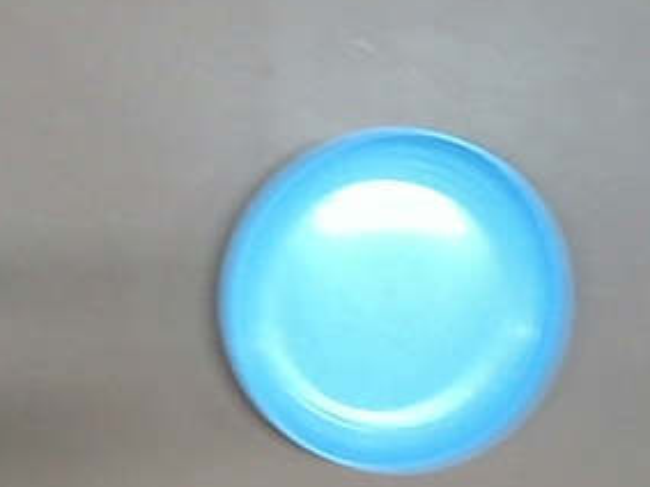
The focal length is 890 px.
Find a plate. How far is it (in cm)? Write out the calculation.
Position in the image: (396, 276)
Edges: (219, 300), (570, 300)
Size in the image = 570 - 219 = 351 px
Real size ~ 20.3 cm
Depth = focal length * real size / size in the image = 890 * 20.3 / 351 = 51.5 cm
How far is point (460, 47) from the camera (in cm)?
51.0
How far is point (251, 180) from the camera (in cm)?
51.1
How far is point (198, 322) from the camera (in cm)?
51.9
